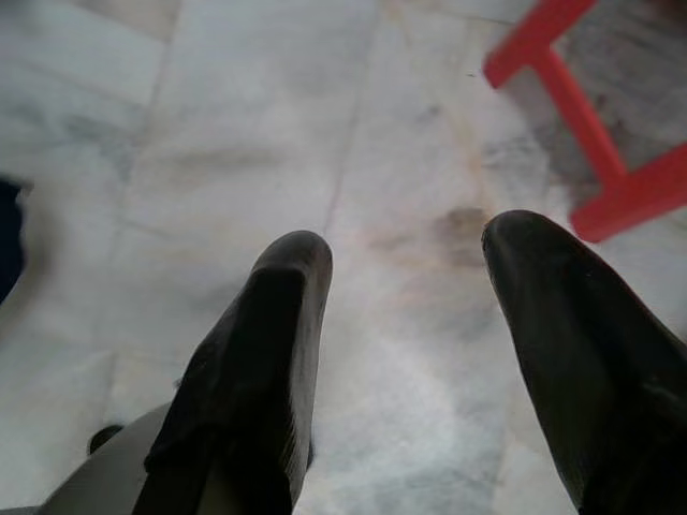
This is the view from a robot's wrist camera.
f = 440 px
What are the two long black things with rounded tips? They look like the gripper's fingers.
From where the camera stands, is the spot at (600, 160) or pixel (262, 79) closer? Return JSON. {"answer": "spot at (600, 160)"}
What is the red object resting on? A pale, marble-like floor
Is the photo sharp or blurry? Somewhat blurry
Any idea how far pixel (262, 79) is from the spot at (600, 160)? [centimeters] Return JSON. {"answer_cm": 51.0}
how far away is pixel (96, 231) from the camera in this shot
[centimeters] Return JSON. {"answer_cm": 65.9}
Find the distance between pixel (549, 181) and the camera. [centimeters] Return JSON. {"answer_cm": 69.5}
